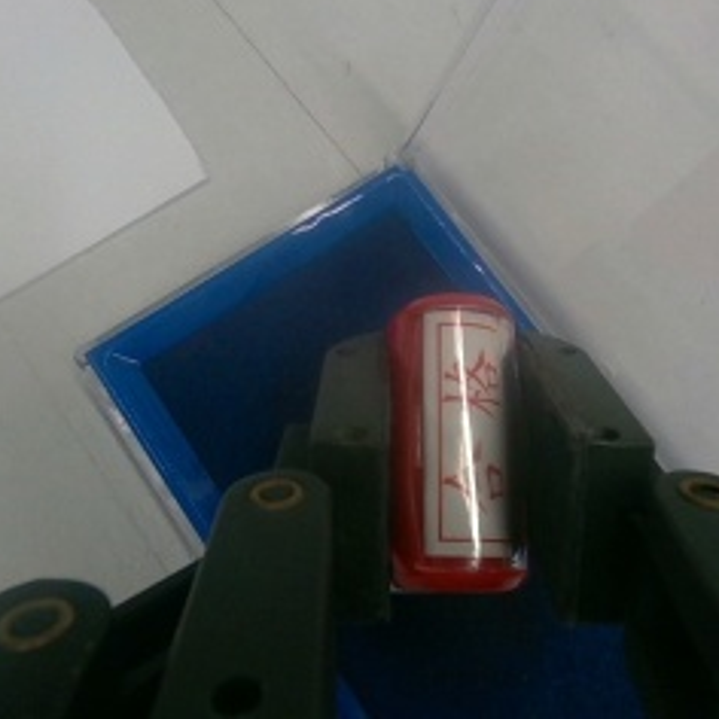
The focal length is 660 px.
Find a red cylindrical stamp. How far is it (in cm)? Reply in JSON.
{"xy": [458, 552], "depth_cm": 8.6}
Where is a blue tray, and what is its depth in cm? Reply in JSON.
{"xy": [205, 370], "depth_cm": 13.8}
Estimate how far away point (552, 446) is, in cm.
8.1
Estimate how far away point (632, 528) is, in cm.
7.5
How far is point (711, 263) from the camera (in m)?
0.173
